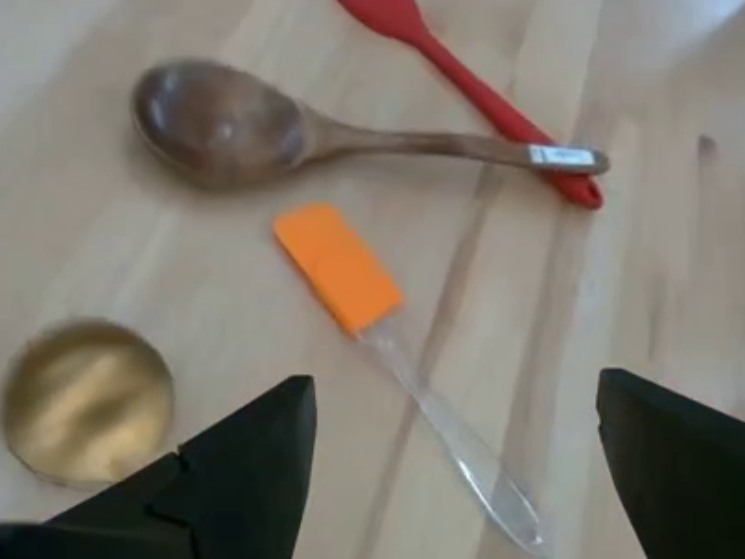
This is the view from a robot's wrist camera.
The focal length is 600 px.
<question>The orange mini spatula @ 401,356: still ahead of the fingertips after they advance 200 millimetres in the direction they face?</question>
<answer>no</answer>
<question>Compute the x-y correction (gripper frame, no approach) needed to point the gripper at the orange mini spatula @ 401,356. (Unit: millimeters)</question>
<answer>left by 8, down by 57</answer>
